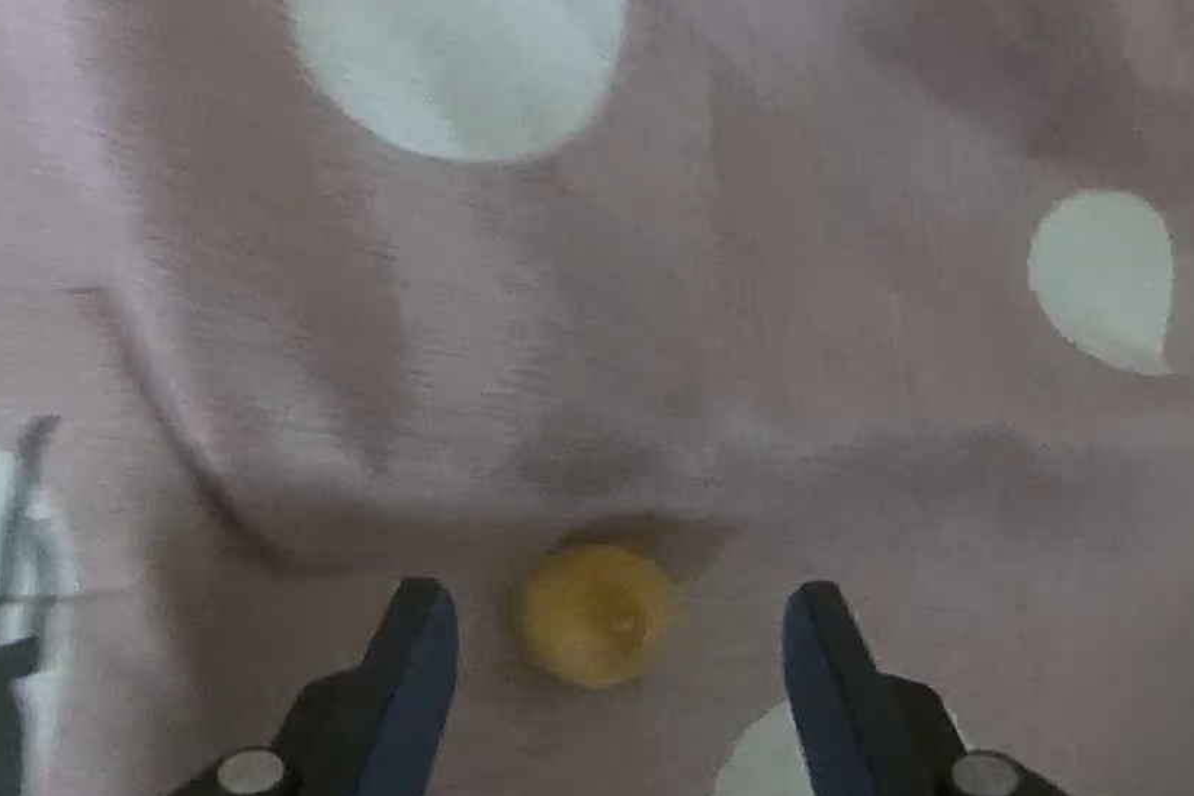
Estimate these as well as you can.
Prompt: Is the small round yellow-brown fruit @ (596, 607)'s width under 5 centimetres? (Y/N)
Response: Y

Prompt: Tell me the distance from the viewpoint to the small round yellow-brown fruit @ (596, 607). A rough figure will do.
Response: 15 centimetres

